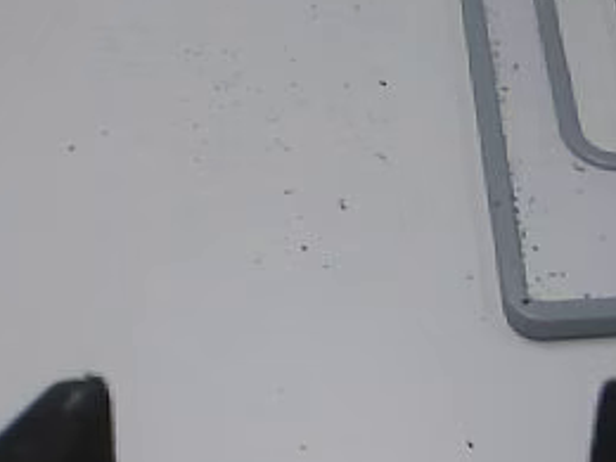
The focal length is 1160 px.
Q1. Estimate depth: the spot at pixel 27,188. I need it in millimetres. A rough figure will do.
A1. roughly 421 millimeters

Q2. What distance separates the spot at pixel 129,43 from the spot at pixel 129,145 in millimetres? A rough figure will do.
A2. roughly 52 millimeters

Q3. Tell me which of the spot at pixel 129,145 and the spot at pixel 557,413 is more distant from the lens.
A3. the spot at pixel 129,145

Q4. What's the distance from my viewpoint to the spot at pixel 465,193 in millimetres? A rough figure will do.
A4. roughly 400 millimeters

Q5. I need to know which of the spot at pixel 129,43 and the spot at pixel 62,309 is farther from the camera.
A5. the spot at pixel 129,43

